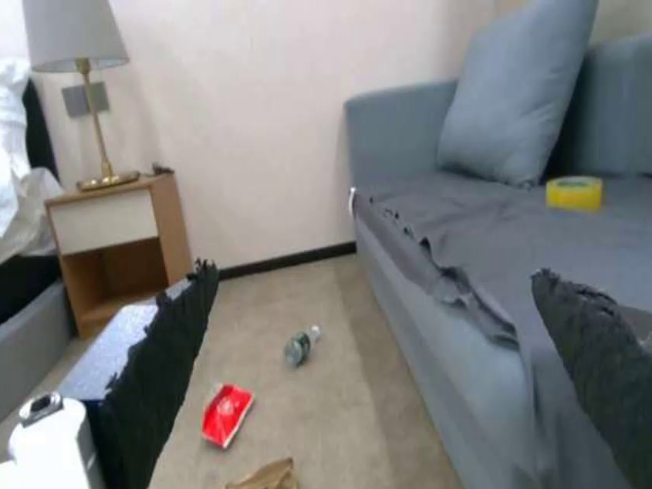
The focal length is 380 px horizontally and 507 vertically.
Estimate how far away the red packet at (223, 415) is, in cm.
91.2
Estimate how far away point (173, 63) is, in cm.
167.2
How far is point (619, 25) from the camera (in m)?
1.152
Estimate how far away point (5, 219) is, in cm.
114.4
